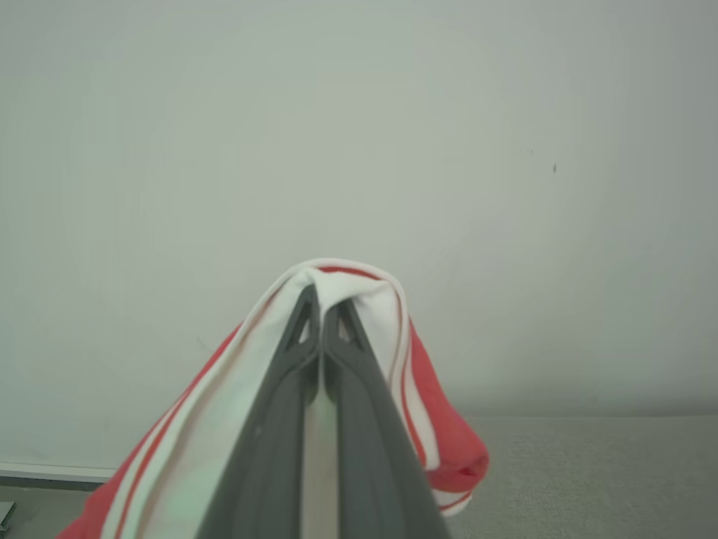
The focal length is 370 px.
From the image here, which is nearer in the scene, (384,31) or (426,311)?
(384,31)

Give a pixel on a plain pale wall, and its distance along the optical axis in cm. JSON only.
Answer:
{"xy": [317, 150], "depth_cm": 38.2}

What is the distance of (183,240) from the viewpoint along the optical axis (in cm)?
40.9

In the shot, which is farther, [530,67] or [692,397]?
[692,397]

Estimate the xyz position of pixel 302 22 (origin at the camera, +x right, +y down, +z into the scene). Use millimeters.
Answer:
(-51, -226, 330)

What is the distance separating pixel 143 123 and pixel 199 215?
0.110 m

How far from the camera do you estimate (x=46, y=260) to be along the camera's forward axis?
40.4 centimetres

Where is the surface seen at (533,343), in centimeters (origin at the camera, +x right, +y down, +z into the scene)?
(22.8, 9.8, 49.2)

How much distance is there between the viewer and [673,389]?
530 millimetres

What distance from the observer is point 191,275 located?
0.426m

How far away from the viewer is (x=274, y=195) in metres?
0.397

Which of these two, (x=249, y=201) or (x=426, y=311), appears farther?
(x=426, y=311)

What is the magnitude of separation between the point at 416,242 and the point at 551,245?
153mm

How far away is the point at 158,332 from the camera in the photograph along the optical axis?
452mm

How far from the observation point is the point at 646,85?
14.41 inches

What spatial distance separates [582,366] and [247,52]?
0.556 metres

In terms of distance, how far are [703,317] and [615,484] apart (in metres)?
0.264

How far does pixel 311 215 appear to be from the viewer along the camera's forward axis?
0.409 m
